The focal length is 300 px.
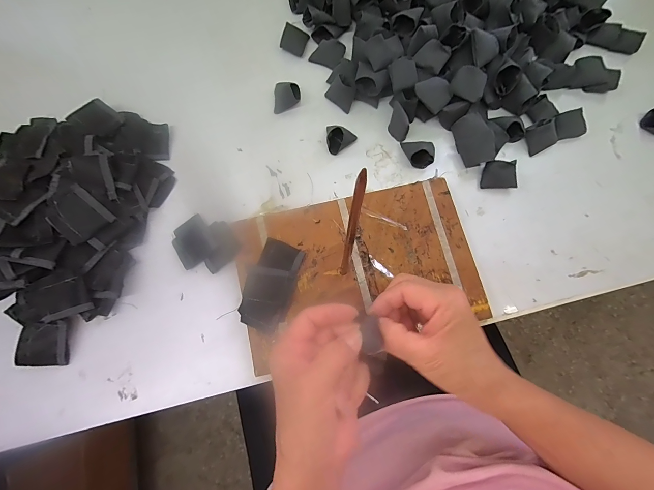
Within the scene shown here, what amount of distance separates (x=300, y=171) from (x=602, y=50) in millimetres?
472

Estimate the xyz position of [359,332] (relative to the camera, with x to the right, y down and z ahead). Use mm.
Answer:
(24, 65, 221)

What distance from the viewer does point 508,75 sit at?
0.384 m

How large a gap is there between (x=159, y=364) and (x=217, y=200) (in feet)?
0.658

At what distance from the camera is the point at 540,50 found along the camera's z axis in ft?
1.388

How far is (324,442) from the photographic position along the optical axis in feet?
0.629

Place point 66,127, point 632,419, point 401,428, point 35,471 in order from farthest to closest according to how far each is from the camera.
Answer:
point 632,419, point 35,471, point 66,127, point 401,428

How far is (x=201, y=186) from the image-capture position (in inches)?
15.08

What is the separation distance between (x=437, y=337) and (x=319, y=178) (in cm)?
24.9

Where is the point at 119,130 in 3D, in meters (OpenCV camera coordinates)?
(-0.262, -0.145, 0.378)

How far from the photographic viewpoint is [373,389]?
0.371 metres

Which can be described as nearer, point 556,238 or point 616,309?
point 556,238

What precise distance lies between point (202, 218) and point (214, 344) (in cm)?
15.1

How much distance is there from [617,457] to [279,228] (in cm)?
35.0

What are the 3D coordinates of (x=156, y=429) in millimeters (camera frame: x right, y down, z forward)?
(-573, 621, 1006)

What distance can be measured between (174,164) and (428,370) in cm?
37.8

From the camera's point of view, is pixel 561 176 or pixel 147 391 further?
pixel 561 176

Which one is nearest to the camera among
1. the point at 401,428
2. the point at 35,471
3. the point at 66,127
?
the point at 401,428

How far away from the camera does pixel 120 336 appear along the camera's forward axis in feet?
1.112

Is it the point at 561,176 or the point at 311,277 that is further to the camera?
the point at 561,176

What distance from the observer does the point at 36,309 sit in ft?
1.056

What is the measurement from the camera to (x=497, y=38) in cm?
37.5

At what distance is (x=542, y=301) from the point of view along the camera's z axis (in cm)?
35.3
